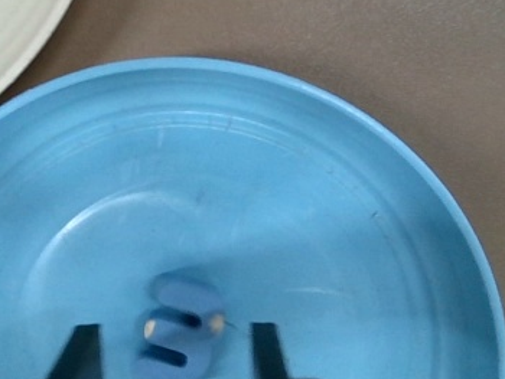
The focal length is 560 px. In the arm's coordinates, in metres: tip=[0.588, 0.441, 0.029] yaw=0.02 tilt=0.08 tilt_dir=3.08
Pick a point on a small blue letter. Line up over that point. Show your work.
Small blue letter: at (178, 327)
Where the gripper would land: (181, 324)
Gap right in the image ≈ -0.001 m
Gap up in the image ≈ -0.001 m
Image right, in the arm's axes = (cos(yaw), sin(yaw)) = (cos(0.02), sin(0.02)) = (1.000, 0.020)
Image up, in the arm's axes = (-sin(yaw), cos(yaw)) = (-0.020, 1.000)
Move = gap right × image right + gap up × image up = -0.001 × (1.000, 0.020) + (-0.001) × (-0.020, 1.000) = (-0.001, -0.001) m
Goal = tip + move = (0.588, 0.441) + (-0.001, -0.001) = (0.587, 0.440) m
Distance to move = √((-0.001)² + (-0.001)²) = 0.001 m
Already lined up (within 0.02 m)? 0.001 < 0.02, so yes
